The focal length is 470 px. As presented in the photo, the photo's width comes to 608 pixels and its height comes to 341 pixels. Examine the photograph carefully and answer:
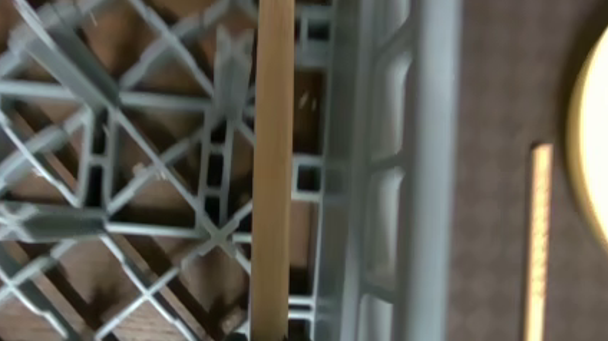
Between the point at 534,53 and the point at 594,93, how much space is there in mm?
34

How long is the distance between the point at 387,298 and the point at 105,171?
4.91 inches

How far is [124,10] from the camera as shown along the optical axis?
0.206 metres

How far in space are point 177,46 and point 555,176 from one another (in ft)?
0.630

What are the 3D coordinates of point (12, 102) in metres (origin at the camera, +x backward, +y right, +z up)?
(-0.191, -0.126, 0.030)

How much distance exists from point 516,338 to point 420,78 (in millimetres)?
160

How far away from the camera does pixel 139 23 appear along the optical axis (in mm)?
208

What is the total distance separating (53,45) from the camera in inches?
4.77

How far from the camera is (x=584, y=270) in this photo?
23.8cm

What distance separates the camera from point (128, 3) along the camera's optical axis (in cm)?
20.6

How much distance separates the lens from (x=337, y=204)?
186 millimetres

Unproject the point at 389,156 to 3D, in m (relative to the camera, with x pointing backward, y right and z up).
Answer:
(-0.144, 0.025, 0.004)

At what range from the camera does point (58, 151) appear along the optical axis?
0.190 metres

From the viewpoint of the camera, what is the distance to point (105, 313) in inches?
7.72

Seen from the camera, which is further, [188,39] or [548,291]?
[548,291]

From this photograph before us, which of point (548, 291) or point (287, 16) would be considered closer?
point (287, 16)

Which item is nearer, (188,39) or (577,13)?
(188,39)

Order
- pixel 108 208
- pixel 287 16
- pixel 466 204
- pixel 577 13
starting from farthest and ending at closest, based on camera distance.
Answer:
pixel 577 13 → pixel 466 204 → pixel 108 208 → pixel 287 16

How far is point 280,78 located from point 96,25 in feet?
0.496

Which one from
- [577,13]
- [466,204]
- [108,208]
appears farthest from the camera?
[577,13]

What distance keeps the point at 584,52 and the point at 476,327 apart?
5.89 inches

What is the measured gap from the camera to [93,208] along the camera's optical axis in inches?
6.93

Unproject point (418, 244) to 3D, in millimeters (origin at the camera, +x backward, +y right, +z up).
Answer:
(-124, 29, -19)
